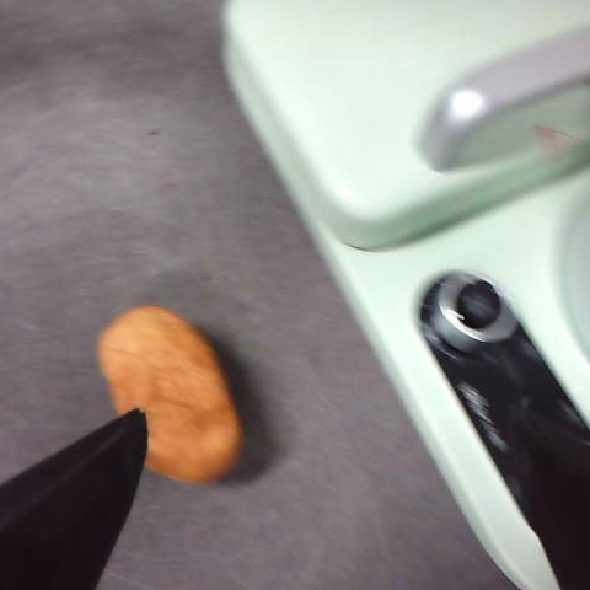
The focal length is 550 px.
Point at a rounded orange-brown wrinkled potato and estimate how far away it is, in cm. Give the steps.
Pixel: (169, 391)
Endpoints: (135, 307), (207, 481)
Apparent size = √((207 − 135)² + (481 − 307)²) = 188 px
Real size ≈ 9.1 cm
Distance = focal length × real size / apparent size = 550 × 9.1 / 188 = 26.6 cm
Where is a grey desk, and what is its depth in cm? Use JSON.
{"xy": [74, 184], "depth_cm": 34.7}
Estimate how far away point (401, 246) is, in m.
0.28
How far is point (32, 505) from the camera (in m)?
0.08
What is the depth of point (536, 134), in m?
0.28
